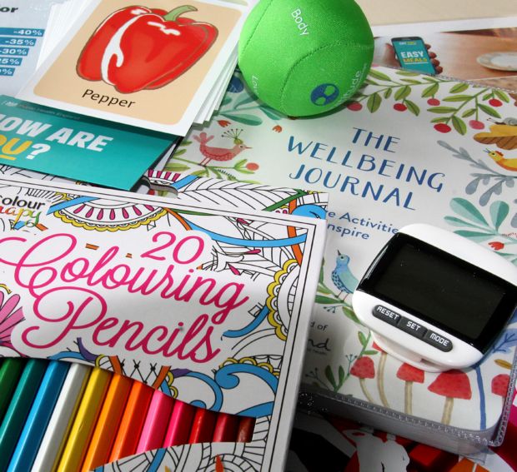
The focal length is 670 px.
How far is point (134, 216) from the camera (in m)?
0.246
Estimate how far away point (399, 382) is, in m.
0.243
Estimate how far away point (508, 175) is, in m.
0.293
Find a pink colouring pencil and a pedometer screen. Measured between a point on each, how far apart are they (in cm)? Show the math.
Pink colouring pencil: at (155, 422), depth ~ 21.4 cm
Pedometer screen: at (440, 290), depth ~ 24.4 cm
Difference in the image plane ~ 10.7 cm
Depth difference = 24.4 - 21.4 = 3.0 cm
Total distance = sqrt(difference in the image plane**2 + depth difference**2) = sqrt(10.7**2 + 3.0**2) = 11.1 cm
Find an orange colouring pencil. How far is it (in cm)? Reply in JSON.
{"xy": [132, 421], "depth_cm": 21.5}
